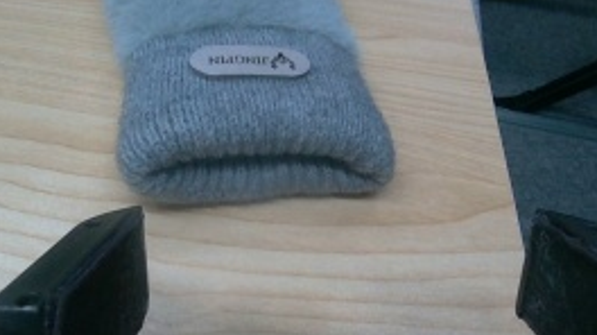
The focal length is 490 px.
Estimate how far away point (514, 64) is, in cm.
136.3
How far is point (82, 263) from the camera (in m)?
0.07
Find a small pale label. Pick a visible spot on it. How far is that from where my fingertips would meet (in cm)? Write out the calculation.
Where the fingertips would meet: at (323, 243), depth ≈ 11.2 cm
Small pale label: at (249, 59), depth ≈ 15.6 cm
Forward = object depth - fingertip depth = 15.6 - 11.2 = 4.4 cm
Right of the fingertips ≈ -2.0 cm
Down from the fingertips ≈ -5.5 cm
Total distance = √(forward² + right² + down²) = √(4.4² + (-2.0)² + (-5.5)²) = 7.3 cm
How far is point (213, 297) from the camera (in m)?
0.14
